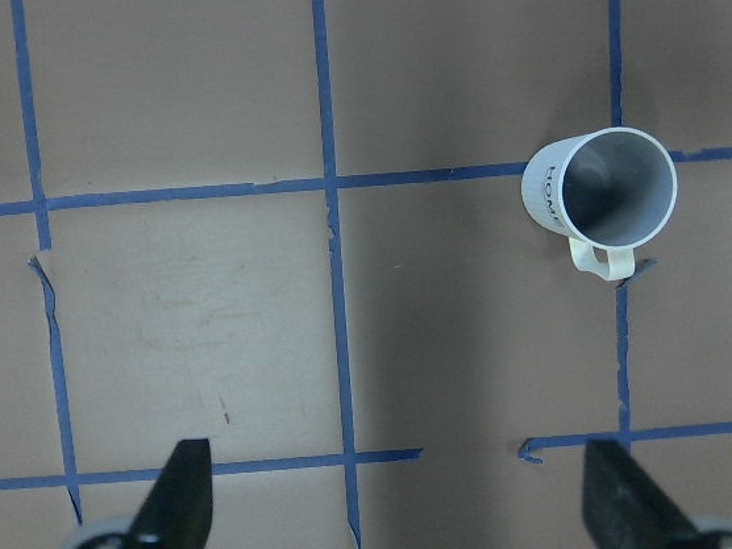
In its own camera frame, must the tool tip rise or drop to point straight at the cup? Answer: Up.
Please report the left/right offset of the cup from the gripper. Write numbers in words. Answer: Right: nineteen centimetres.
